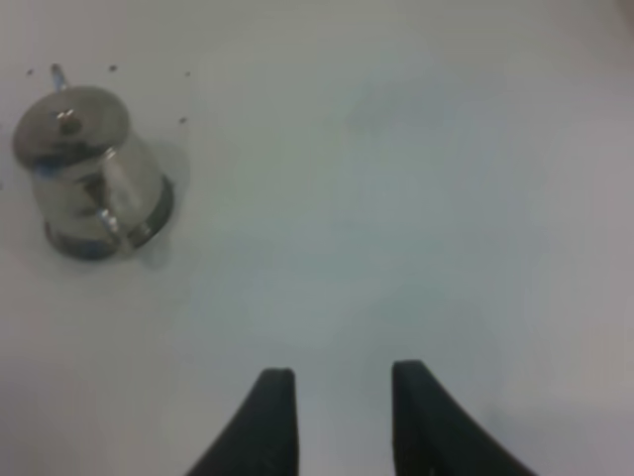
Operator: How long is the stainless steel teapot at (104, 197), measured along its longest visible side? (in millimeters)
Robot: 117
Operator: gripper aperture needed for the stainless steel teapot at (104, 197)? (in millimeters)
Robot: 74
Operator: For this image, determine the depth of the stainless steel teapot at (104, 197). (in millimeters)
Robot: 402
